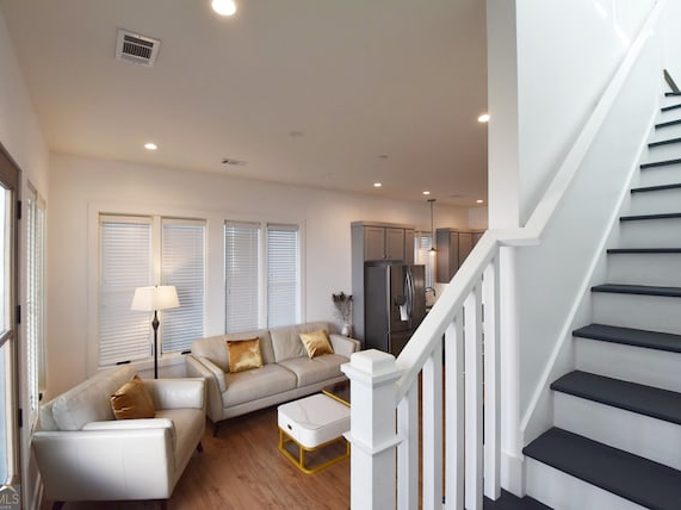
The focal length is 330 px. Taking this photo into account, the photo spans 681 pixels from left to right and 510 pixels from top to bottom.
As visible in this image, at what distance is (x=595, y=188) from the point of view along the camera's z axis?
168 cm

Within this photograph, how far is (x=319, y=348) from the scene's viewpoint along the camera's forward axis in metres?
4.45

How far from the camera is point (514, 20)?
1281 millimetres

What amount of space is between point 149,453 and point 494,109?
2742 mm

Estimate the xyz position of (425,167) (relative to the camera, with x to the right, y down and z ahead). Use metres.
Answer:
(1.02, -1.07, 4.05)

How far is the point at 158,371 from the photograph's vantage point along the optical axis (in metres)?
3.72

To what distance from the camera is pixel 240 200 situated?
439 centimetres

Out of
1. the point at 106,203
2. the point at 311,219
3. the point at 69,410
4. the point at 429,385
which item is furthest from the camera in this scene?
the point at 311,219

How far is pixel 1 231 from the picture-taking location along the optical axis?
1.63 m

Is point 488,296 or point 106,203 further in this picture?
point 106,203

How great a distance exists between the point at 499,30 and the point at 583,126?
0.72 m

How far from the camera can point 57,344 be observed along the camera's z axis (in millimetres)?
3228

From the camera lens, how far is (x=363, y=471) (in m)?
0.85

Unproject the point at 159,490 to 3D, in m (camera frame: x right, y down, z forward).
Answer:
(-1.19, 1.54, 2.08)

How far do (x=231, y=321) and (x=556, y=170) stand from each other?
3932 millimetres

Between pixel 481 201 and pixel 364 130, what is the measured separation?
4458 mm

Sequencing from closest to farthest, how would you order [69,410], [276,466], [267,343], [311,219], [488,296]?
[488,296] → [69,410] → [276,466] → [267,343] → [311,219]

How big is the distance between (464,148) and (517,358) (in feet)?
8.64

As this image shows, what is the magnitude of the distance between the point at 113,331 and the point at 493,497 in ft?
12.7

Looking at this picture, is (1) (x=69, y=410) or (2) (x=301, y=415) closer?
(1) (x=69, y=410)

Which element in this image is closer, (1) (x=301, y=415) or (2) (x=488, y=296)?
(2) (x=488, y=296)

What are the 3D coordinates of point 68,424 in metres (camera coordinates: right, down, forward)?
(-1.77, 1.10, 2.04)

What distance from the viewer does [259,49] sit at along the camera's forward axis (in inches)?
66.8
